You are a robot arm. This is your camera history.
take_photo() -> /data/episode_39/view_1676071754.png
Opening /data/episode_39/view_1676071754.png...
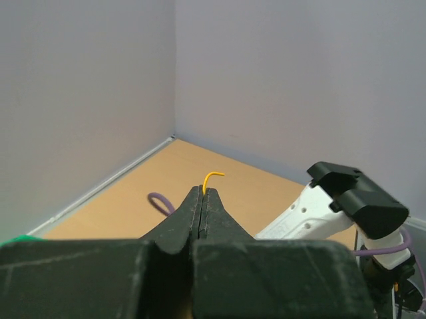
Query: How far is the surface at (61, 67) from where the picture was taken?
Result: 57.3 centimeters
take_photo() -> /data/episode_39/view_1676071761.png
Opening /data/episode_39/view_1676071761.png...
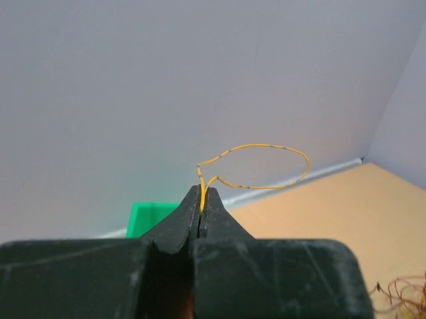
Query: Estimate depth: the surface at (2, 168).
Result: 35.6 centimeters
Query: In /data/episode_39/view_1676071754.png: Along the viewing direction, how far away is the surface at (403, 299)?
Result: 57.9 centimeters
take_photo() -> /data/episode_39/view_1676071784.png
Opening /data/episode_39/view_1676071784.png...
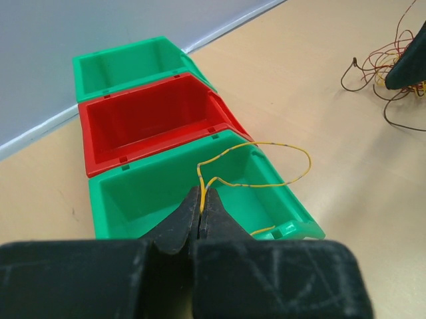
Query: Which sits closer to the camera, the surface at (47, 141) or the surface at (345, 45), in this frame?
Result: The surface at (47, 141)
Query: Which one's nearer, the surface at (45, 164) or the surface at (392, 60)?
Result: The surface at (45, 164)
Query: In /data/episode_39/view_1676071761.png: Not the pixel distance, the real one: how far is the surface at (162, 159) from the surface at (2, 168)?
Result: 23.4 centimeters
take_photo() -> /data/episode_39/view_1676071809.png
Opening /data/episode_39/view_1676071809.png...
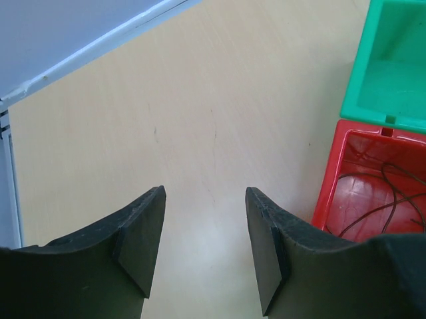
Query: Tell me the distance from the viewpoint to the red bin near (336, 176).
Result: 19.4 centimeters
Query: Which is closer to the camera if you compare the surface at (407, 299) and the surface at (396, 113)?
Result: The surface at (407, 299)
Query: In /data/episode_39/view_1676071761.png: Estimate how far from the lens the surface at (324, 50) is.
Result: 54.7 centimeters
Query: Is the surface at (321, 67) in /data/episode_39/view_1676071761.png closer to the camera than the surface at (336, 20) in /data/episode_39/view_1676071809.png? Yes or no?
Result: No
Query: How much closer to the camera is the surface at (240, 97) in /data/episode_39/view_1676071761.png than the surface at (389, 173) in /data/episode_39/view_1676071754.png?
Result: 27.5 centimeters
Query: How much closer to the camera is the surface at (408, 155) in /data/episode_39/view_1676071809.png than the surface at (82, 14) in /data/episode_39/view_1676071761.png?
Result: 10.7 centimeters
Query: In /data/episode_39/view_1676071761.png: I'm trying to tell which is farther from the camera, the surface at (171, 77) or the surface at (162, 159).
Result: The surface at (162, 159)
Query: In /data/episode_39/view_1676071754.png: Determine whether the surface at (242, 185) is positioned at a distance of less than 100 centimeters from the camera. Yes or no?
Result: Yes
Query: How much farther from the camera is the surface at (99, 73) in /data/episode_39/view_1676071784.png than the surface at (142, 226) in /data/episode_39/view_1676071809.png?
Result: 28.3 centimeters
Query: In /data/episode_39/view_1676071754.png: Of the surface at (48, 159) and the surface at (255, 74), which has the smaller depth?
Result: The surface at (48, 159)
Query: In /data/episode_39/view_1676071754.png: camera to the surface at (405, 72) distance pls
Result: 64.2 centimeters
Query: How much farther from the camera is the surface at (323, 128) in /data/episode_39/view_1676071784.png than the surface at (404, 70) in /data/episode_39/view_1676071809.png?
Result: 8.9 centimeters
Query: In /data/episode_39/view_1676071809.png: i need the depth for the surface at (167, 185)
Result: 30.9 centimeters
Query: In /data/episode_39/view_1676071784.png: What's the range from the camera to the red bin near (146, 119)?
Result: 34.5 centimeters
